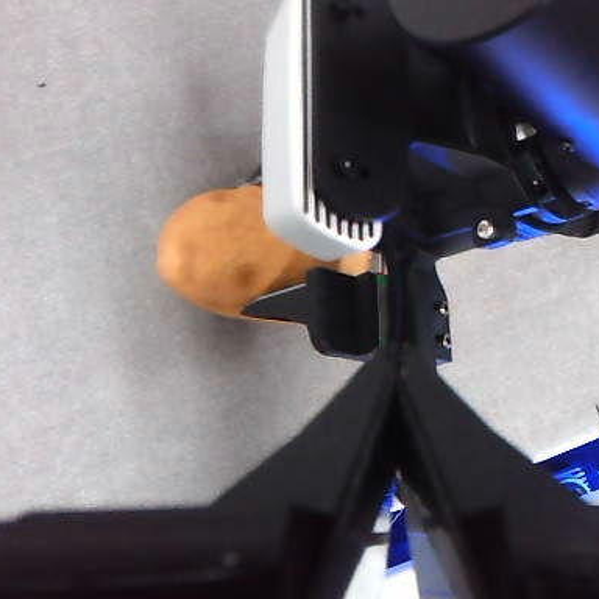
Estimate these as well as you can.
Distance, please: fingertips to the potato located at (214, 259). In centimetres, please.
Around 19.1 cm
